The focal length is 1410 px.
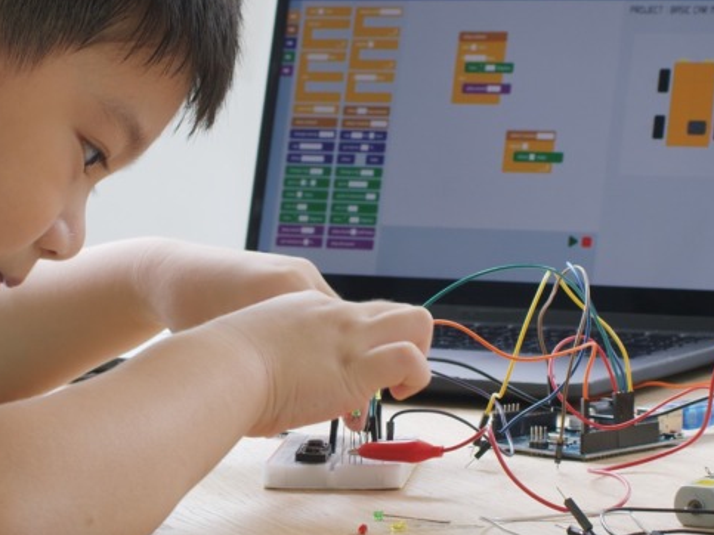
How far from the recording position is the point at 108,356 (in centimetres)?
101

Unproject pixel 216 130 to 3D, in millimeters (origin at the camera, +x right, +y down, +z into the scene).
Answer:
(-203, -198, 2036)

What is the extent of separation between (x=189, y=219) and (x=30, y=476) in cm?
148

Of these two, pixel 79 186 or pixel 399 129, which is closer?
pixel 79 186

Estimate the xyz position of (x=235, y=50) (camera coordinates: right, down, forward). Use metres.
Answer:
(-0.07, -0.13, 0.84)

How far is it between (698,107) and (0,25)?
71 centimetres

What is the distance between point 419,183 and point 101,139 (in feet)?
1.85

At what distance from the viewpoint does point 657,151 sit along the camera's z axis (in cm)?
121

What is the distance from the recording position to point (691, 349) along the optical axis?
1084mm

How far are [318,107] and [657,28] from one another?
311 millimetres

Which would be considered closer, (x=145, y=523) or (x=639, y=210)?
(x=145, y=523)

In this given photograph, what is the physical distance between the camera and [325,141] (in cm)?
129

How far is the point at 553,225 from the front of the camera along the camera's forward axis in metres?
1.22

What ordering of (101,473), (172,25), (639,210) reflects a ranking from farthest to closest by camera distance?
1. (639,210)
2. (172,25)
3. (101,473)

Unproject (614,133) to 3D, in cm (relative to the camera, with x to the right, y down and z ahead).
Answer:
(22, -12, 122)

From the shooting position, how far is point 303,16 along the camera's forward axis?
52.3 inches

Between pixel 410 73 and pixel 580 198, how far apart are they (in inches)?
7.8

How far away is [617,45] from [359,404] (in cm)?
63

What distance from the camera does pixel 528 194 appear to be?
1.23m

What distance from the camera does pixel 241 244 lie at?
2.02m

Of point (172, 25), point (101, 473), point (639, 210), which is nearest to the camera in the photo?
point (101, 473)

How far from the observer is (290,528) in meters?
0.65

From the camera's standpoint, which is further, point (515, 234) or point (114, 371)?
point (515, 234)
